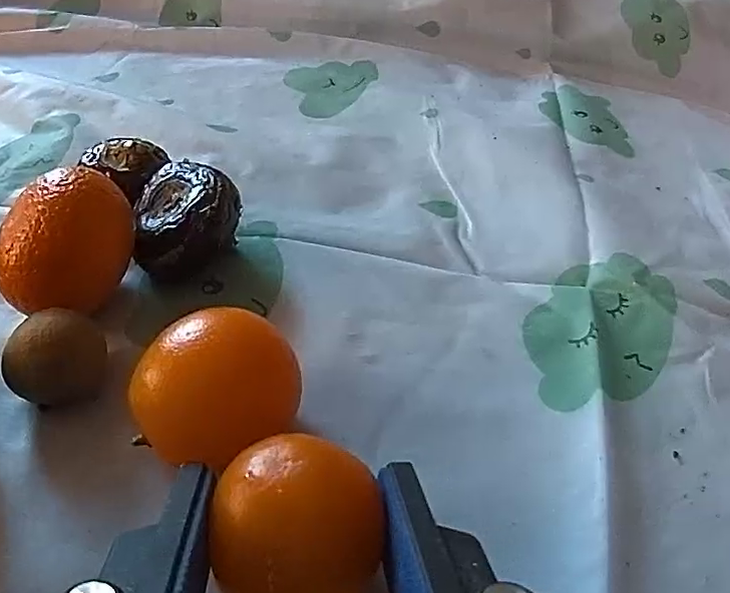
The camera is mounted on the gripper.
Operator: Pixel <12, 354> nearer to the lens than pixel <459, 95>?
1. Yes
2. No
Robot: 1
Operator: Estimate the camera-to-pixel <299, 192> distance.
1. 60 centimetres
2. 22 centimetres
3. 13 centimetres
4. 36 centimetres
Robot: 2
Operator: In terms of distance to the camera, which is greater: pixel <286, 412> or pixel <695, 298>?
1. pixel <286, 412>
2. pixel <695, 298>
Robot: 2
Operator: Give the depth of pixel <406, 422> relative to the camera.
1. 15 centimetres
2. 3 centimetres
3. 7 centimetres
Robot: 1
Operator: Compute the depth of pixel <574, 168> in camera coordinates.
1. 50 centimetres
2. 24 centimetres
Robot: 2
